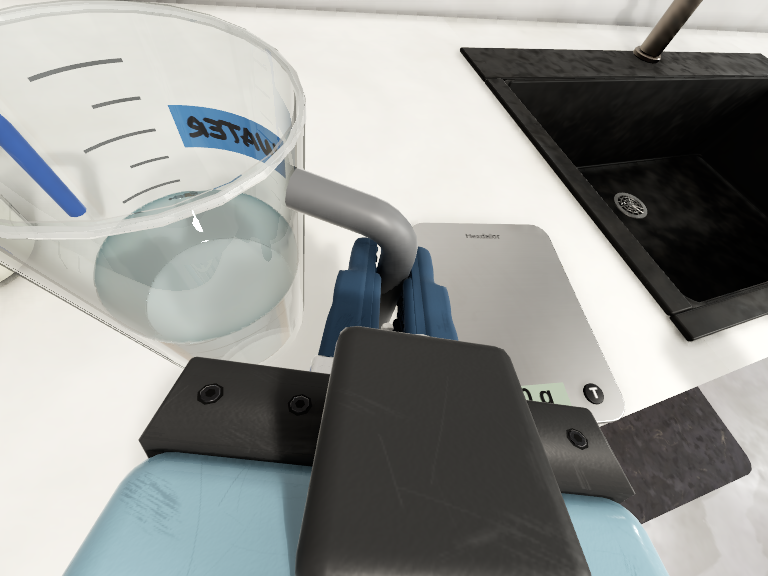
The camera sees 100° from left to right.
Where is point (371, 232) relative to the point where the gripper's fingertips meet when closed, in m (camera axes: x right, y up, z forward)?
(-0.006, 0.008, -0.050)

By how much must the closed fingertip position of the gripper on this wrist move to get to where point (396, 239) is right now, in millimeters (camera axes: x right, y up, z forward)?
(2, 6, -48)

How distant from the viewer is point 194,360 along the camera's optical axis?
70 mm

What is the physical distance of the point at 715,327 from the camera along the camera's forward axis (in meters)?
0.36

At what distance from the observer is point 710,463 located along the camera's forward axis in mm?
1220

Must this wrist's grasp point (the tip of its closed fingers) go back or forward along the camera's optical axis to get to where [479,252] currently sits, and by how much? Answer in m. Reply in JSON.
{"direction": "forward", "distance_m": 0.190}

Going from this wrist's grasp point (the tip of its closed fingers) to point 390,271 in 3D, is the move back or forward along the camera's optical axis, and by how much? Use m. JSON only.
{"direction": "back", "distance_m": 0.034}

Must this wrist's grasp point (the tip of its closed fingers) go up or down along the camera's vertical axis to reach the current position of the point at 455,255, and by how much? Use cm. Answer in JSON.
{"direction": "up", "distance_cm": 2.4}

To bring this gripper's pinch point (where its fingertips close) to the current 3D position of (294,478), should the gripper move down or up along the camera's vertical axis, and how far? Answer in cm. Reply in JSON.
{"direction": "down", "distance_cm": 4.3}

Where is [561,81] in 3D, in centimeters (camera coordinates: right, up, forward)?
(34.0, 39.6, 61.9)

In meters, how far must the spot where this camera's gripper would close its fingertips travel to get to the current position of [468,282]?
0.19

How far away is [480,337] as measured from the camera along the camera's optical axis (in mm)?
296

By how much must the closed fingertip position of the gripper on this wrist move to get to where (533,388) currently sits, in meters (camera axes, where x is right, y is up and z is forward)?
(0.127, -0.097, 0.120)

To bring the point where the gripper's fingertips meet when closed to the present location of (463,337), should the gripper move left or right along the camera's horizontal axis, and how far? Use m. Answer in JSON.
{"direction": "right", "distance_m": 0.070}

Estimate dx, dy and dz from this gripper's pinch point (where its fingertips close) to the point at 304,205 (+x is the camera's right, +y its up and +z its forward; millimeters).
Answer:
(-28, 17, -52)

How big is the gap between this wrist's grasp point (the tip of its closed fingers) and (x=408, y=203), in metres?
0.26

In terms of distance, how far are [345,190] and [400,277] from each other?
4.0 cm

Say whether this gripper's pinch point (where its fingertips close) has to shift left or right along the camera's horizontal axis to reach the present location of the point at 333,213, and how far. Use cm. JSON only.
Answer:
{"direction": "left", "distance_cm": 1.9}
